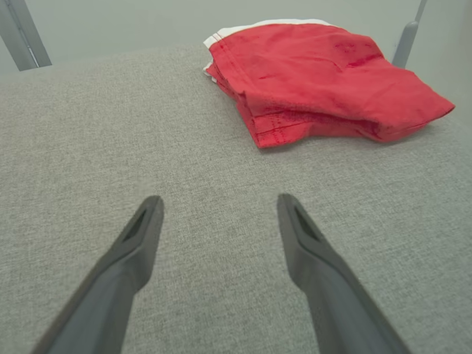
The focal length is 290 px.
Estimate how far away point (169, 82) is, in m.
0.296
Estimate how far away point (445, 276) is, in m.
0.148
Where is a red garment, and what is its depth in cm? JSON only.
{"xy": [314, 84], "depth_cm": 20.5}
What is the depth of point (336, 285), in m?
0.071
